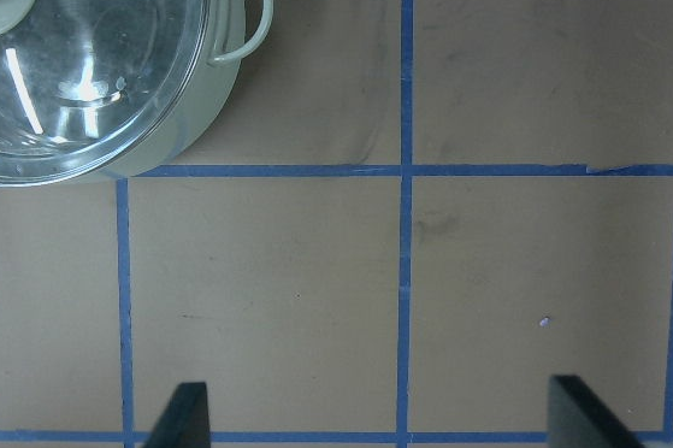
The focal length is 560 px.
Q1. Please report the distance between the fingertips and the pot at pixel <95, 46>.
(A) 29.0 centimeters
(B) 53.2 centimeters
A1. A

